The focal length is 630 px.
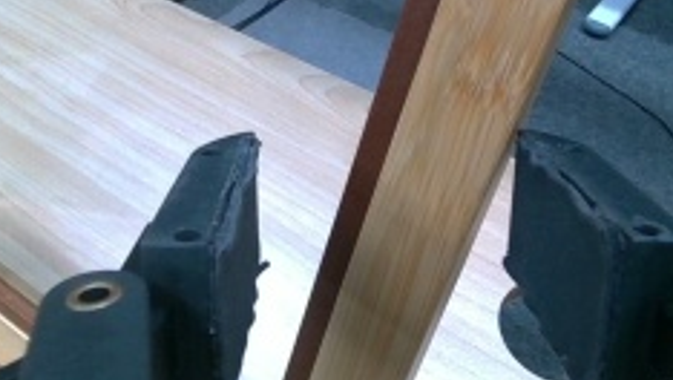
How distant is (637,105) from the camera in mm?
1327

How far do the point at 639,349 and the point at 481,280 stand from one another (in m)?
0.225

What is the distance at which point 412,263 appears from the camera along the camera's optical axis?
112 mm

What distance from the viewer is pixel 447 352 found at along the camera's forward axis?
274 millimetres

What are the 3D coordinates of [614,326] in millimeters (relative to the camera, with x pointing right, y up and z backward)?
(32, -16, -75)

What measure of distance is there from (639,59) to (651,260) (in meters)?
1.539

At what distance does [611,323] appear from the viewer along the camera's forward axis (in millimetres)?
75

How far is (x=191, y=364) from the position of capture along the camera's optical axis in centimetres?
7.7

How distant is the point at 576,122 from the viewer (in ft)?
4.225

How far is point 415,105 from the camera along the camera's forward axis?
10.1 cm

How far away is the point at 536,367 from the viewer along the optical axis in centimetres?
27.1

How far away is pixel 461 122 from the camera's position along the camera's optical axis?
0.099m

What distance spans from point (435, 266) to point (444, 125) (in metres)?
0.026

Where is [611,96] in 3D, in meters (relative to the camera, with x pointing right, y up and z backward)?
(0.594, 0.204, -1.341)

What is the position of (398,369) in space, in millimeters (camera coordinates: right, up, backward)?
(10, -30, -107)

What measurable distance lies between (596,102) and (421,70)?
4.457 feet

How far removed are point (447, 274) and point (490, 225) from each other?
221 millimetres
